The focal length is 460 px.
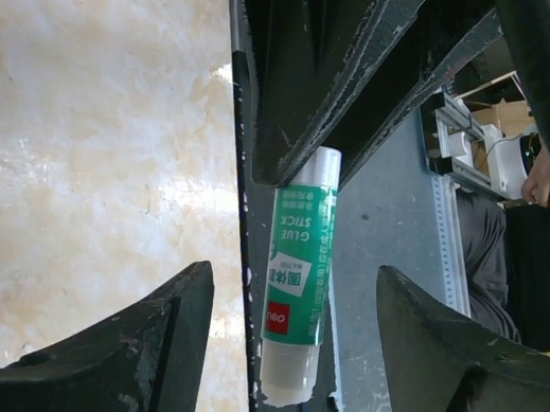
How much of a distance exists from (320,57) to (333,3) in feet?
0.046

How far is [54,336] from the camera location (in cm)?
25.9

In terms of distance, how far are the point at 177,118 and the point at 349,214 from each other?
251 mm

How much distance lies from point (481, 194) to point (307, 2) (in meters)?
1.010

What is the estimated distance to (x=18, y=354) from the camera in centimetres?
24.3

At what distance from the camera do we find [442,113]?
84.0cm

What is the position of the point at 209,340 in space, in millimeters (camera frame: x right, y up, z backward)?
(-50, -102, -346)

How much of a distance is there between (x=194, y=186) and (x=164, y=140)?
0.042 m

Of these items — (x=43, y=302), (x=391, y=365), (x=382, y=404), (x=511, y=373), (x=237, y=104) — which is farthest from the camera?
(x=382, y=404)

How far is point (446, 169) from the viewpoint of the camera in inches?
31.31

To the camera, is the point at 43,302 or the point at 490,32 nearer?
the point at 490,32

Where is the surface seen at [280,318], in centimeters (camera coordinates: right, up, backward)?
(0.2, -3.4, -13.6)

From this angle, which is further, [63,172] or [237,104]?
[237,104]

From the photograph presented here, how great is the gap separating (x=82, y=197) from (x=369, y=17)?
0.232 m

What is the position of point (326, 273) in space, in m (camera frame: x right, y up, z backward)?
(0.016, -0.021, -0.140)

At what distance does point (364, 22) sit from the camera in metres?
0.109

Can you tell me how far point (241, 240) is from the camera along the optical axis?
1.291ft

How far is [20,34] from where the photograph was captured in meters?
0.276

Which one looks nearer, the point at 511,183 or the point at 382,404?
the point at 382,404

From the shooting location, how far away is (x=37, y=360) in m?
0.074

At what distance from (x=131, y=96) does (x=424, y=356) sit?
0.294 meters

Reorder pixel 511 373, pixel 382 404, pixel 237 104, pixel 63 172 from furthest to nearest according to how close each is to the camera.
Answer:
pixel 382 404, pixel 237 104, pixel 63 172, pixel 511 373

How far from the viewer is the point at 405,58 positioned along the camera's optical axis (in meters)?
0.135
